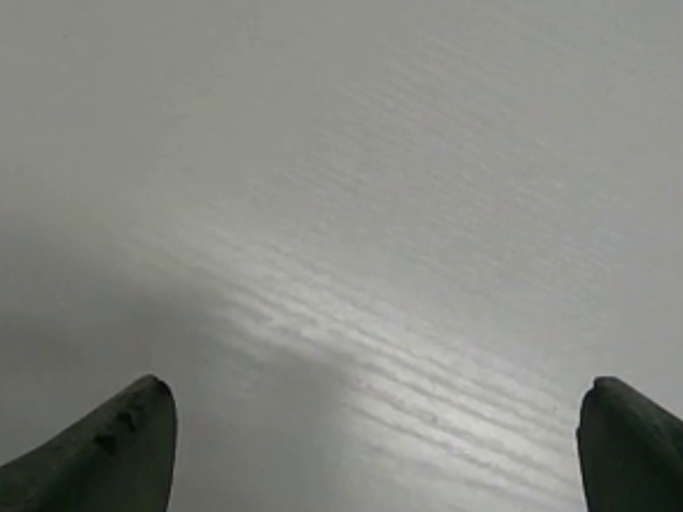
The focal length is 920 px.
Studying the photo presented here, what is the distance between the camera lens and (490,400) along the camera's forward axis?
258mm

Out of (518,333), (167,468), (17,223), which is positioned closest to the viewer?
(167,468)

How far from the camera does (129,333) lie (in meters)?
0.241

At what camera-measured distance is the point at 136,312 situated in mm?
242

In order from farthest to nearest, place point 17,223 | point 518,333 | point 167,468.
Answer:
point 518,333 > point 17,223 > point 167,468

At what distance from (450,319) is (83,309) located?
9.9 cm

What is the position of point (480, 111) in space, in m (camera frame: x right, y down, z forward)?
(0.040, -0.042, 0.264)

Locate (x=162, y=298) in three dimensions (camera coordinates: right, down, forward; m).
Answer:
(-0.047, 0.011, 0.244)

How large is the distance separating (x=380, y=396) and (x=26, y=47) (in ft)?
0.430

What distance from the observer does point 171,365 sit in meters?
0.243

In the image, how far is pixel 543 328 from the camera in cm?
26.2

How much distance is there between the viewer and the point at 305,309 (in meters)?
0.250

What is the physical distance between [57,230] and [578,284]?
14.5 cm

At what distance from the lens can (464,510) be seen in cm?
25.4

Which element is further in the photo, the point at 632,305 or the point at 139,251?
the point at 632,305

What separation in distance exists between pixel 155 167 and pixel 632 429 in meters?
0.163

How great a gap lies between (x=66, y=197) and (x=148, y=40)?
4.7 centimetres

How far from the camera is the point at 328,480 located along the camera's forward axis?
0.248 meters

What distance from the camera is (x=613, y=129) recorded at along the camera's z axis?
271 millimetres

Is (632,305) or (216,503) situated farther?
(632,305)

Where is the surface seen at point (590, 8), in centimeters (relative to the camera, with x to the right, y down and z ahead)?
(7.5, -7.5, 27.3)

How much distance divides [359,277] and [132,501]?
137 millimetres

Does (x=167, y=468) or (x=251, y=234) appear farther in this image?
(x=251, y=234)
